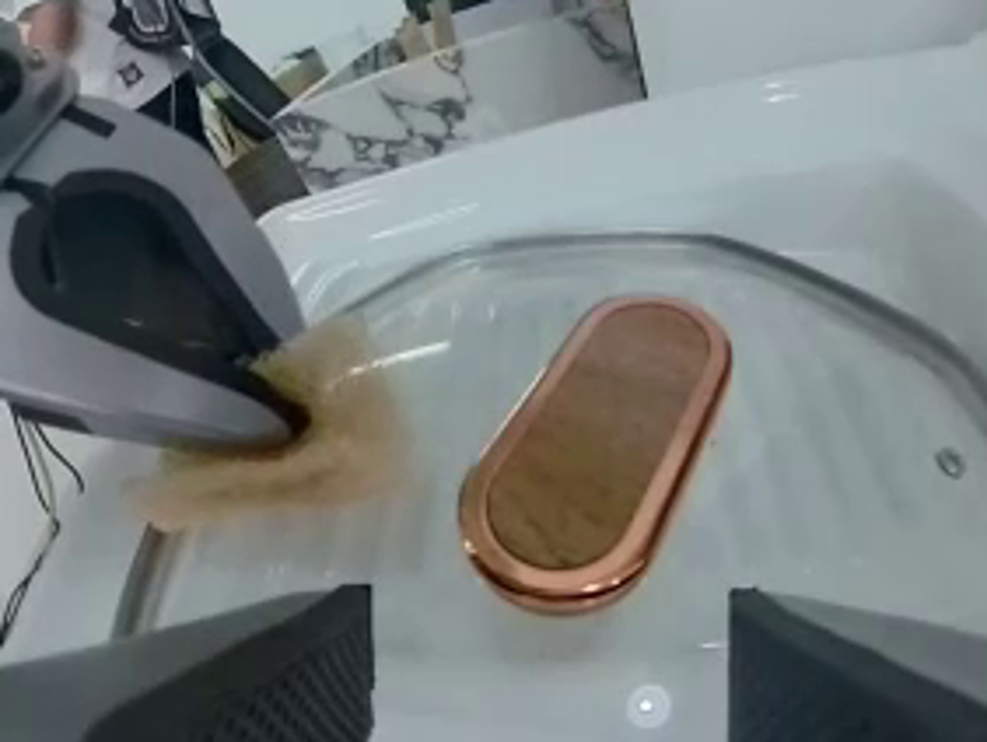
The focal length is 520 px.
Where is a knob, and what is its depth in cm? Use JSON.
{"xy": [600, 449], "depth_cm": 9.6}
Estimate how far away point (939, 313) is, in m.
0.19
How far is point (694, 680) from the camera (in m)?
0.13
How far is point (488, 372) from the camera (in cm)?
23.0
